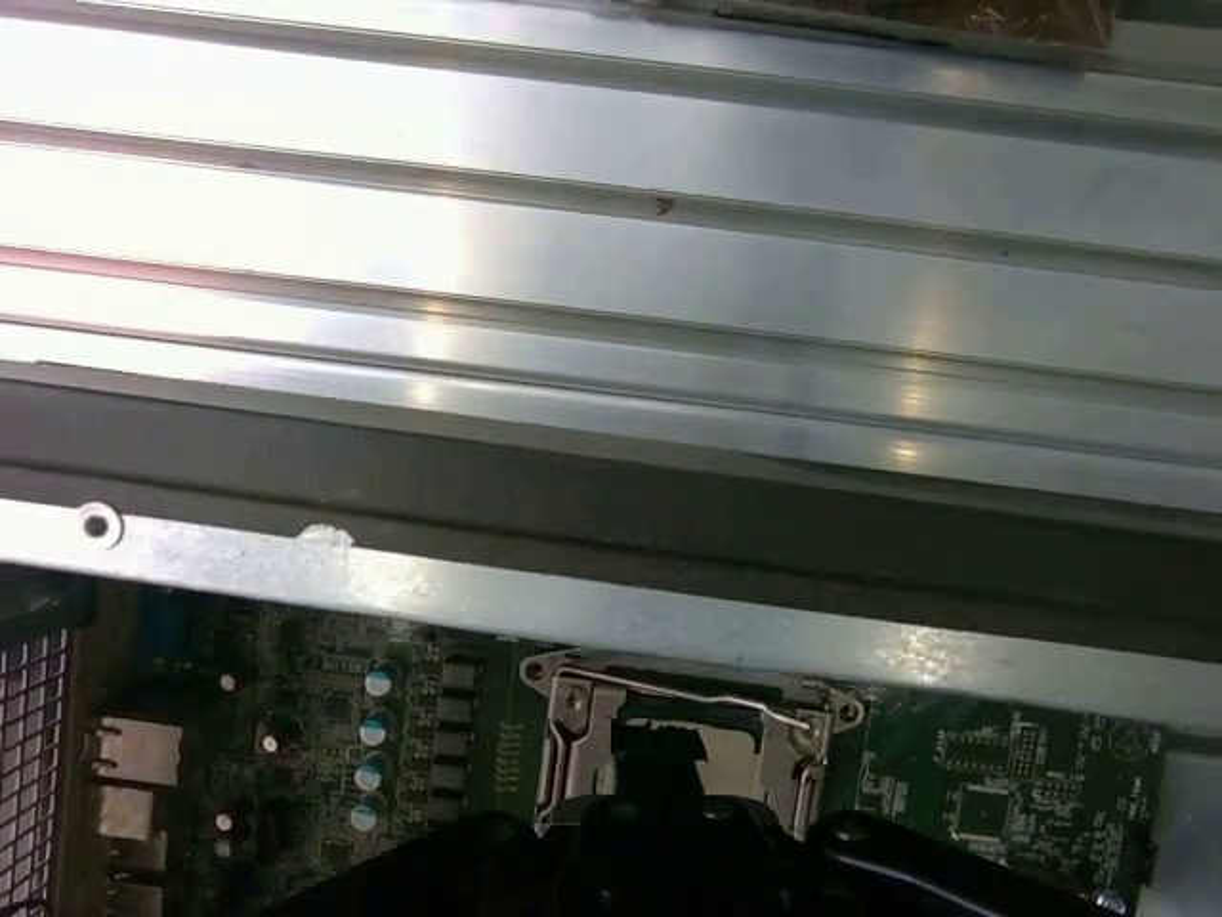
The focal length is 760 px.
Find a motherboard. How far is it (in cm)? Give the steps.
Position in the image: (337, 734)
Opposite edges: (176, 752), (1161, 752)
Size in pixels = 1161 - 176 = 985 px
True size ~ 28.8 cm
Distance = focal length * true size / size in pixels = 760 * 28.8 / 985 = 22.2 cm
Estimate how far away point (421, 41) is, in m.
0.234
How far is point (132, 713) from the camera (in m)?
0.205
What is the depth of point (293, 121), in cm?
23.3
